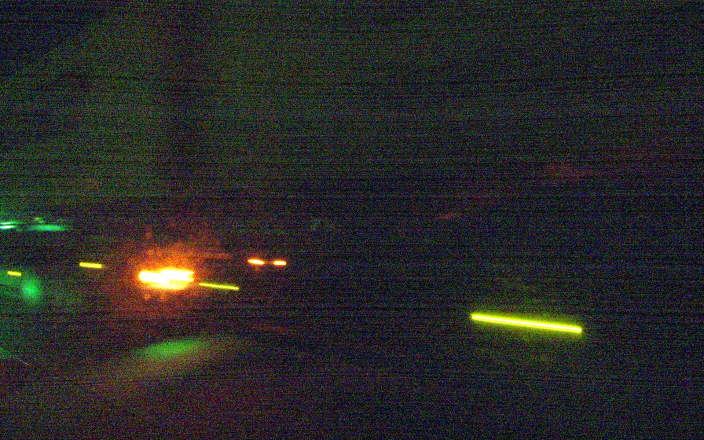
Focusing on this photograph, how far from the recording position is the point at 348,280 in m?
2.72

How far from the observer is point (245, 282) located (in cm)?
434

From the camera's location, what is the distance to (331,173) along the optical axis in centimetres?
258

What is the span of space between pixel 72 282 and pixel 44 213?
1.31 meters

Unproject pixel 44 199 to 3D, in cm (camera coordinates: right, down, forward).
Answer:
(-467, -40, 545)

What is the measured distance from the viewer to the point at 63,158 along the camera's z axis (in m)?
5.09

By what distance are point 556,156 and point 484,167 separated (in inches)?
13.6

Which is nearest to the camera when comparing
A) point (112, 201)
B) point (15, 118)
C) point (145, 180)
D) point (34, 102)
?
point (145, 180)

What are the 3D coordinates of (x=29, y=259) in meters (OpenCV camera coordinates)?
(-5.53, 0.54, 6.16)

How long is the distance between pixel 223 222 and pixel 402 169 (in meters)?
1.94

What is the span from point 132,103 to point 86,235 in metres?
1.92

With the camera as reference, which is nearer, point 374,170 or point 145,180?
point 374,170

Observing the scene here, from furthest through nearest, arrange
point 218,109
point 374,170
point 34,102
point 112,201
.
point 34,102
point 112,201
point 218,109
point 374,170

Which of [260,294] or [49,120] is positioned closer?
[260,294]

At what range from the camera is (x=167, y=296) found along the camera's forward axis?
14.3ft

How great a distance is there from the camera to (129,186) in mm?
4135

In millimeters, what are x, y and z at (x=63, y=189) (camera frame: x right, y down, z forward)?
(-4074, -506, 5076)

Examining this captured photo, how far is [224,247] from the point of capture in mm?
3362

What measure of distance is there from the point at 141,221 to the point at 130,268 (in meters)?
0.84

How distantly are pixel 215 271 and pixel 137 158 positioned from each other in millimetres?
1485

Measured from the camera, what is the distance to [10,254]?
765cm

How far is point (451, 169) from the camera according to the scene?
2043mm

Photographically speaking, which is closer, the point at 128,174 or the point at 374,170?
the point at 374,170
